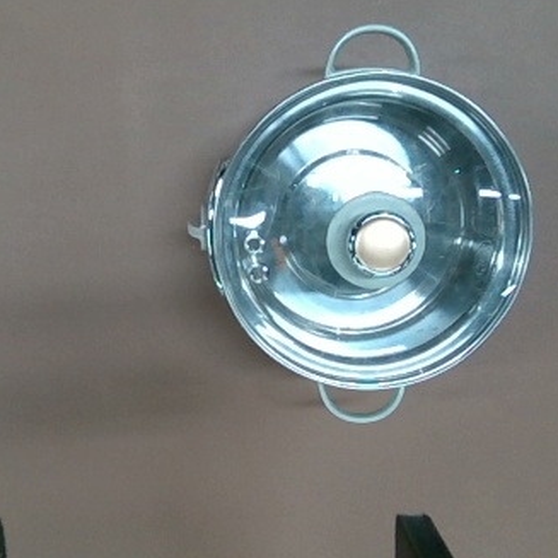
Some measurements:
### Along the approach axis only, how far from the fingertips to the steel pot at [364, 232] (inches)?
Approximately 11.6 inches

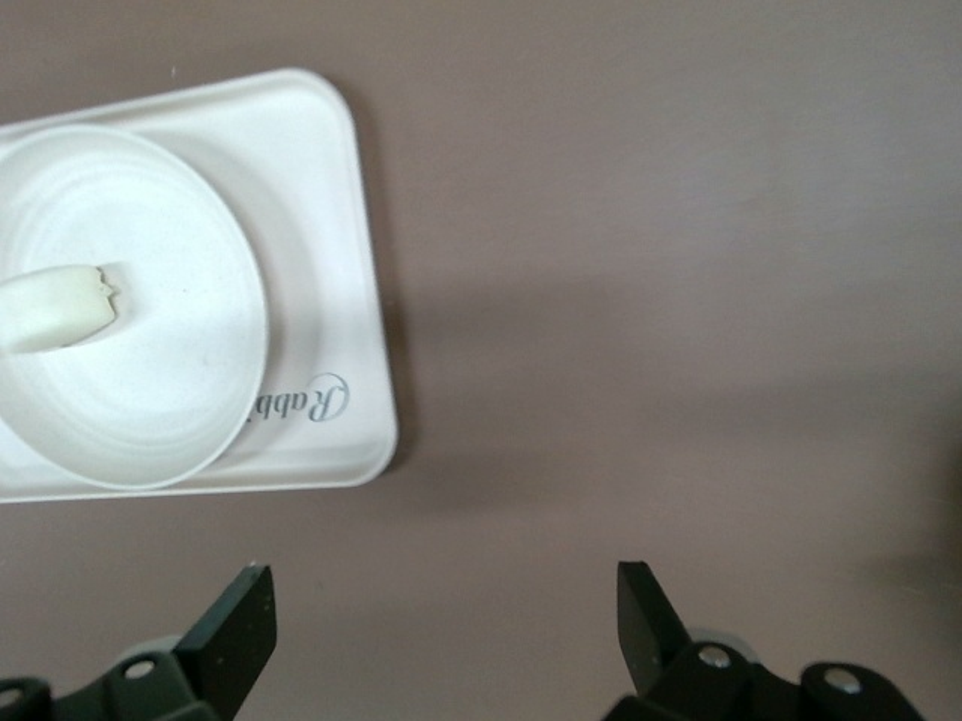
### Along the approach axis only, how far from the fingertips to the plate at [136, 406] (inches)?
Approximately 7.6 inches

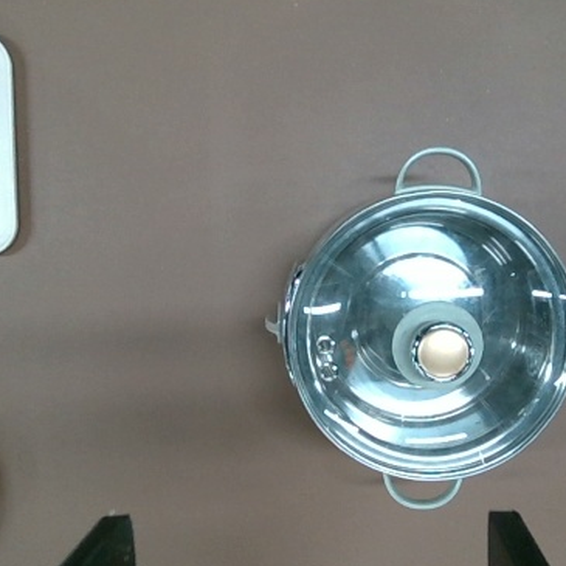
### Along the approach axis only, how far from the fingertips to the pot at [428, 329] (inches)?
Approximately 11.2 inches

